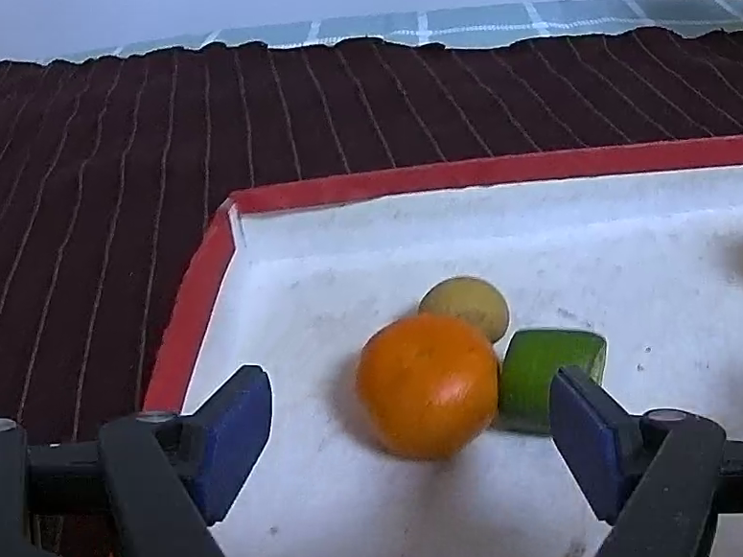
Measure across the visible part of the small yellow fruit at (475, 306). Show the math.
Physical size ≈ 2.8 cm
Edges: (432, 288), (509, 321)
Size in the image = √((509 - 432)² + (321 - 288)²) = 84 px
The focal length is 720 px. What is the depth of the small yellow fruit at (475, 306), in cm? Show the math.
Distance from the camera = focal length · physical size / size in the image = 720 · 2.8 / 84 = 24.0 cm
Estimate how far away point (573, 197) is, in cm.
29.0
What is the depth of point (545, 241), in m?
0.291
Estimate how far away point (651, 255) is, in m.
0.276
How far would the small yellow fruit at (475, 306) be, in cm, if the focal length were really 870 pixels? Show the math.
Distance from the camera = focal length · physical size / size in the image = 870 · 2.8 / 84 = 29.0 cm
